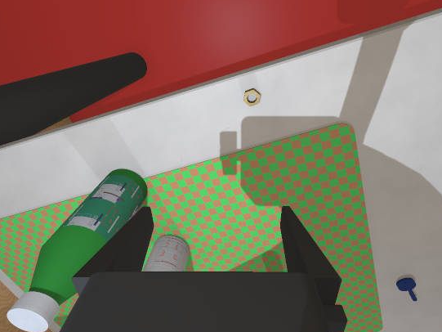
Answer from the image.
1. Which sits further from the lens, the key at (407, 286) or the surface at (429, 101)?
key at (407, 286)
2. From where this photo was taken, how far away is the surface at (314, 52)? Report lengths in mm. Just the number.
249
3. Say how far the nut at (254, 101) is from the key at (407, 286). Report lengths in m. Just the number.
0.373
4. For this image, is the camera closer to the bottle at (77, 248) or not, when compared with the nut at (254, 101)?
Yes
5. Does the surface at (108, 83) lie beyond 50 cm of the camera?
Yes
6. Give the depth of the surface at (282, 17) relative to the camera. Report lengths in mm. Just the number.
765
